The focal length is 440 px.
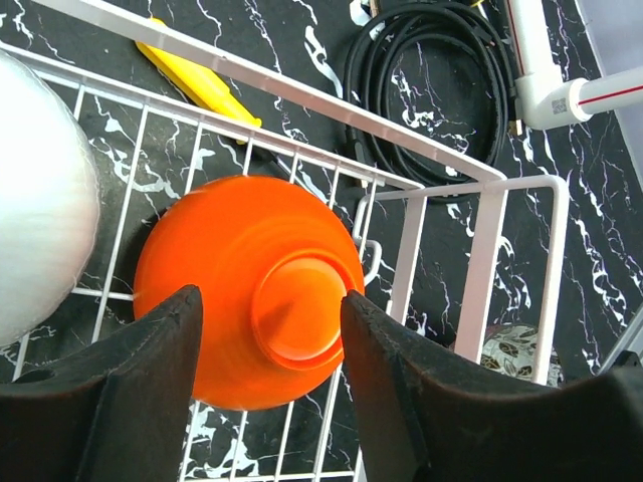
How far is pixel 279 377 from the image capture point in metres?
0.172

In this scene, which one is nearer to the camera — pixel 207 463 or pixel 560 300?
pixel 207 463

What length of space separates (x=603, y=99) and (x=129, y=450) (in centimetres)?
38.6

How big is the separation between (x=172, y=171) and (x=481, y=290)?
0.172 meters

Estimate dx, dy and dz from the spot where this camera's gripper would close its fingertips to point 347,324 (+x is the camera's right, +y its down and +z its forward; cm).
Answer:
(2.6, 0.7, -1.3)

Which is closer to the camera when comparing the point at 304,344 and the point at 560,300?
the point at 304,344

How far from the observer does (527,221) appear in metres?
0.407

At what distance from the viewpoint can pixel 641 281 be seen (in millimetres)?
516

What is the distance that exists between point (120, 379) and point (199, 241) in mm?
102

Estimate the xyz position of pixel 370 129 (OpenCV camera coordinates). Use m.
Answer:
(0.019, -0.046, 0.182)

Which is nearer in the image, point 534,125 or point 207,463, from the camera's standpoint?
point 207,463

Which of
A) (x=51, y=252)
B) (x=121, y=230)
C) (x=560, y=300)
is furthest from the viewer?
(x=560, y=300)

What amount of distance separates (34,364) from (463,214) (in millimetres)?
314

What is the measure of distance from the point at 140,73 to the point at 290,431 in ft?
0.770

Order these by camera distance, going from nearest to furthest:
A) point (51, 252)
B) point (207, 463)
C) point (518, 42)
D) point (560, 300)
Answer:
point (51, 252) < point (207, 463) < point (518, 42) < point (560, 300)

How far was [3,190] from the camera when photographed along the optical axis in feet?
0.366

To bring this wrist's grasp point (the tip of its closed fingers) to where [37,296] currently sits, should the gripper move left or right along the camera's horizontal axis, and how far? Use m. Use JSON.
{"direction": "left", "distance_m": 0.074}

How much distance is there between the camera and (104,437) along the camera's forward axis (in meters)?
0.061

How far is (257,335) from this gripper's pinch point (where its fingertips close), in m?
0.020

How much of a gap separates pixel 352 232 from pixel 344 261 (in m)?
0.120

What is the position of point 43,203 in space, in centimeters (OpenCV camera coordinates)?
(-8.4, -1.2, 12.3)

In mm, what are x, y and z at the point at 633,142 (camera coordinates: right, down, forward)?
(333, -106, 500)

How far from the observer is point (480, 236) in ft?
0.723

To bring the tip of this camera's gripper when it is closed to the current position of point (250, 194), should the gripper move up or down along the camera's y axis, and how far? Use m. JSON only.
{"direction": "up", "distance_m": 0.039}

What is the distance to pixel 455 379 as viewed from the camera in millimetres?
77

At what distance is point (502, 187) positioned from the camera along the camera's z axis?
21.3cm

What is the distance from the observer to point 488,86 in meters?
0.360
